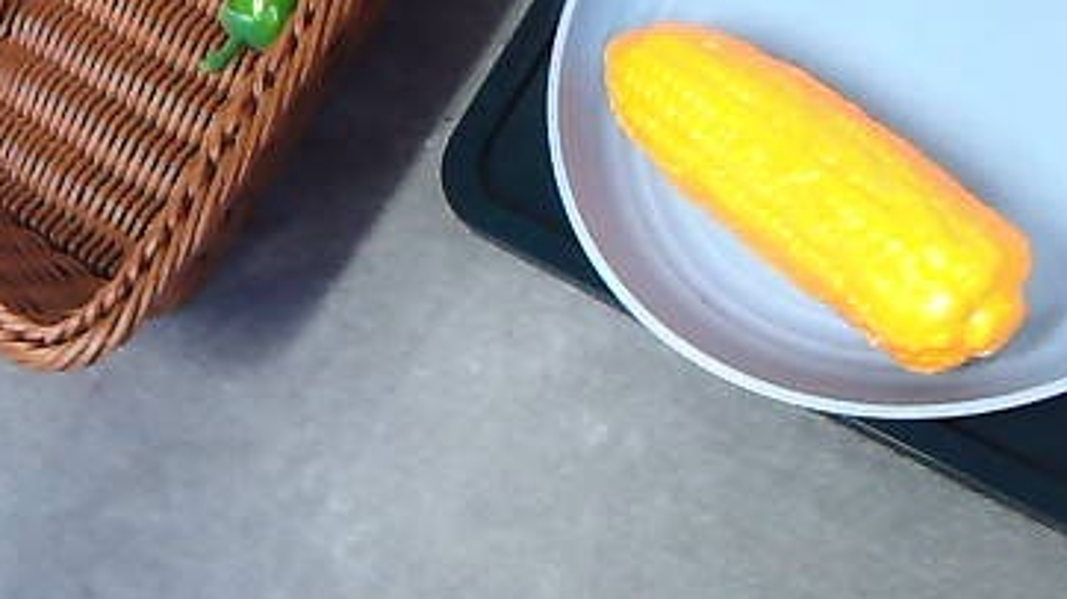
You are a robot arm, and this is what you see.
[request] Width across the orange-yellow ribbed corn, please.
(A) 0.043 m
(B) 0.154 m
(C) 0.066 m
(D) 0.101 m
[reply] A
[request] How far back from the lens is the orange-yellow ribbed corn?
(A) 0.590 m
(B) 0.331 m
[reply] B
[request] How long would the orange-yellow ribbed corn be if I held it up to a ruler?
(A) 0.359 m
(B) 0.132 m
(C) 0.218 m
[reply] B
